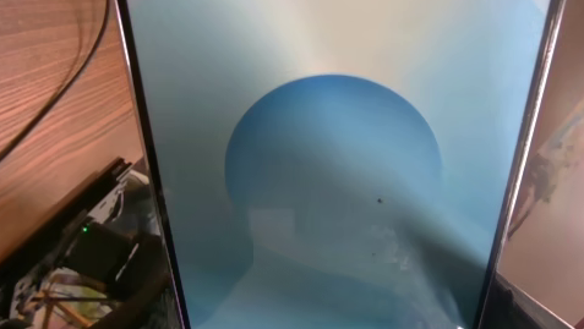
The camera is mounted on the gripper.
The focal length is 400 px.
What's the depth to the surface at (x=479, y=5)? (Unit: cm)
That's 6.0 cm.
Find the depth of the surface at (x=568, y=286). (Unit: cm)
It's about 257.9 cm away.
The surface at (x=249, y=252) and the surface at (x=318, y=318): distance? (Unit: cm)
Just about 2.4 cm.
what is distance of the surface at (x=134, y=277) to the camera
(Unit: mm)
495 mm or so.
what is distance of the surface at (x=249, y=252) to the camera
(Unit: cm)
It's about 8.7 cm away.
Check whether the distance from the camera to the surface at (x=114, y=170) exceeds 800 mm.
no
